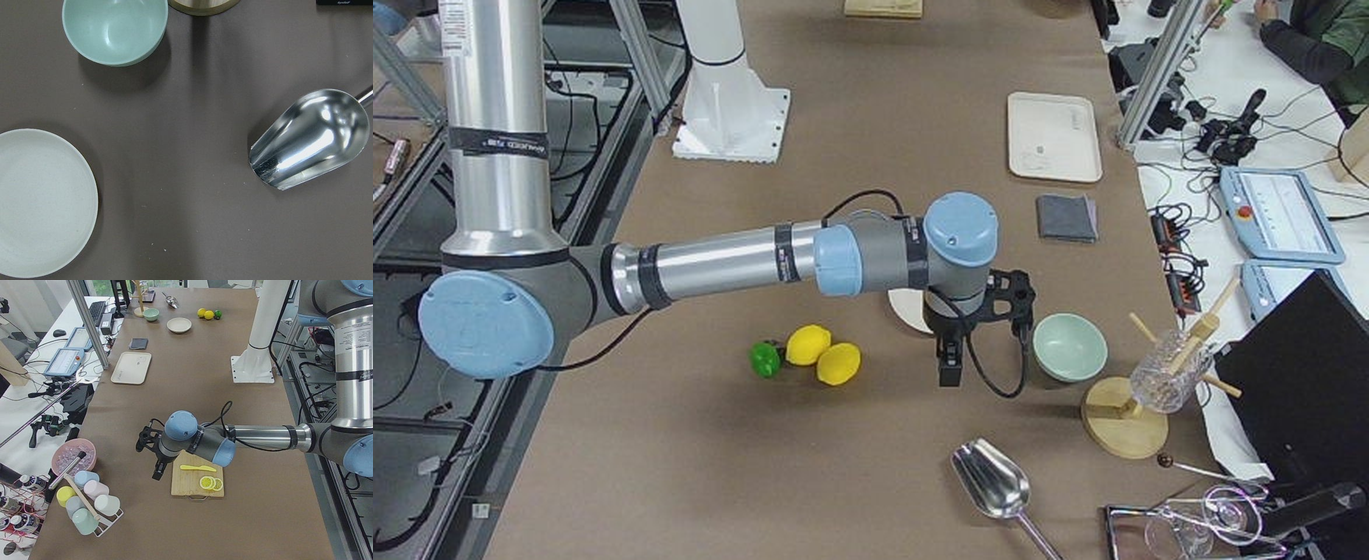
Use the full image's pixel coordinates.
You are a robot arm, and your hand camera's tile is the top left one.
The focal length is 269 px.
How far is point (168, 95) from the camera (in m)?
0.38
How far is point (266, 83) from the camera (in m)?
0.38
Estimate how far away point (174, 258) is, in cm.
36.8
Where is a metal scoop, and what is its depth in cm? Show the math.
Location: (309, 140)
Opposite edges: (300, 98), (331, 171)
Size in pixels = √((331 - 300)² + (171 - 98)²) = 79 px
Actual size ≈ 10.1 cm
Distance from the camera = focal length × actual size / size in pixels = 269 × 10.1 / 79 = 34.4 cm
